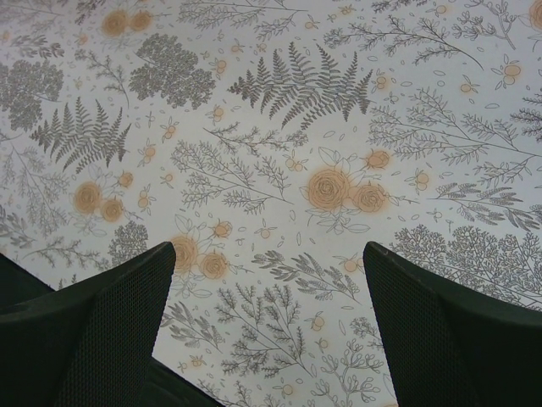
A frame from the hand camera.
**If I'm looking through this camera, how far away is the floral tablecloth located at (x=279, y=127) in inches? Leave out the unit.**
14.0

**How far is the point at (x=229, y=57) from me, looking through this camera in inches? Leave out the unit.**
15.2

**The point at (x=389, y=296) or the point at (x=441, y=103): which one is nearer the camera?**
point at (x=389, y=296)

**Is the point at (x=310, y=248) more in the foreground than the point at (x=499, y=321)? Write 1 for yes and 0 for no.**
0

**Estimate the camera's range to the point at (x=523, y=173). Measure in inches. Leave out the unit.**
11.4

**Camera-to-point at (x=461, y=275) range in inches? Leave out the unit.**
11.4

